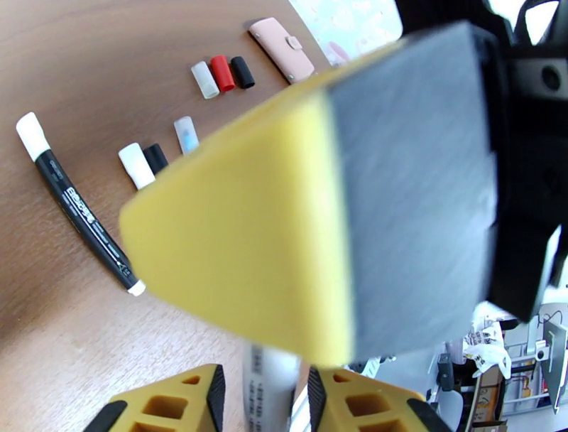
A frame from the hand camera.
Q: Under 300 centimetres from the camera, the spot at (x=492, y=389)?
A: yes
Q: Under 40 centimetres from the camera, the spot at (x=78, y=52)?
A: yes
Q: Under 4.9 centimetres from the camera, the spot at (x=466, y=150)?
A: yes
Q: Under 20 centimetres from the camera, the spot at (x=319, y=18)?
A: no
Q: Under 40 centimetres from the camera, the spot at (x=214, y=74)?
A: yes
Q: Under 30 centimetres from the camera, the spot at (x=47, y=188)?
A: yes
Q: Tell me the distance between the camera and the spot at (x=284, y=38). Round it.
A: ~36 centimetres
